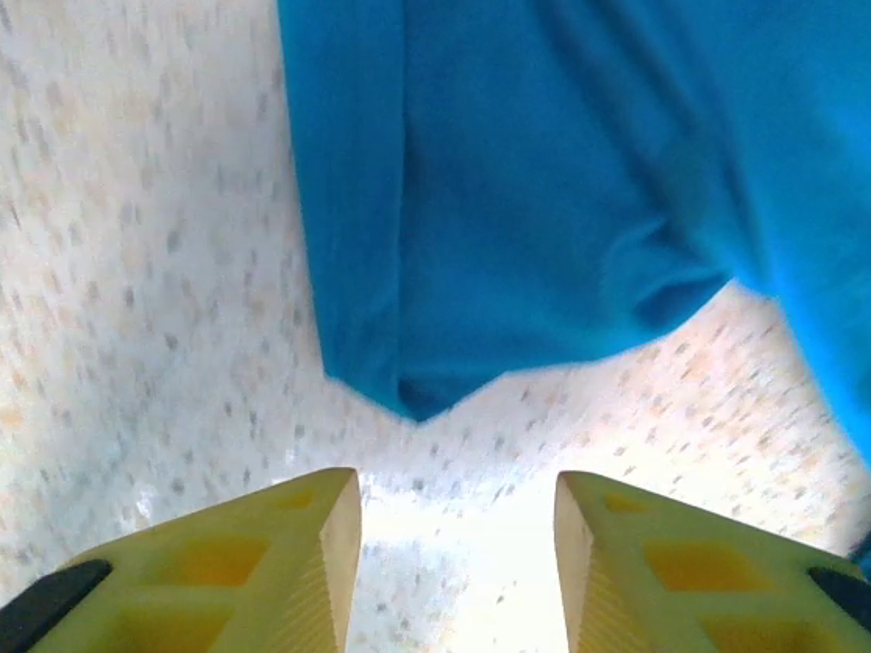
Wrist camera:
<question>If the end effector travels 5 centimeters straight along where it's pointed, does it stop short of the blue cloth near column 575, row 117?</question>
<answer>Yes.</answer>
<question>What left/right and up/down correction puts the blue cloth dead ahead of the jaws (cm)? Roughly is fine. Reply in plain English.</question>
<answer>Roughly 3 centimeters right and 4 centimeters up.</answer>
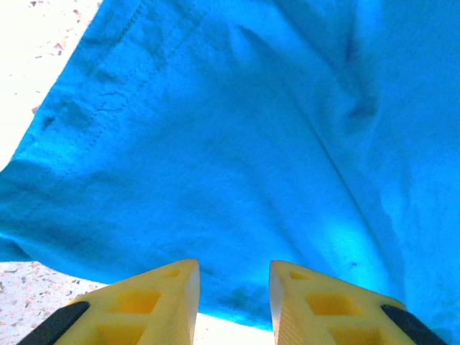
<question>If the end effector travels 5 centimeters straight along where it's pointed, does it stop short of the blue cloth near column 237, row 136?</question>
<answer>Yes.</answer>
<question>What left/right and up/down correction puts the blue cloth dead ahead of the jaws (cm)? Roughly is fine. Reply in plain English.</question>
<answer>Roughly 0 centimeters right and 2 centimeters up.</answer>
